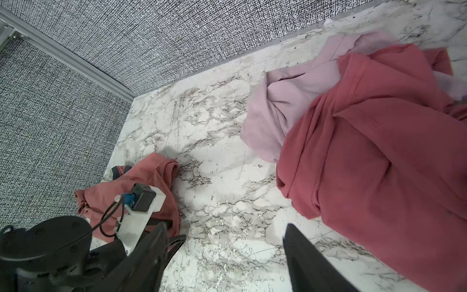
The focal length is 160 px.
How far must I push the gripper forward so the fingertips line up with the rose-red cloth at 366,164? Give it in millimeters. 80 millimeters
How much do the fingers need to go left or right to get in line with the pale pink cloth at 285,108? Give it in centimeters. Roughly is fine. right: 9 centimeters
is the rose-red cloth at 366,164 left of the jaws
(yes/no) no
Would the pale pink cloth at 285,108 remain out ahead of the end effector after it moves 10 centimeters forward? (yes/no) yes
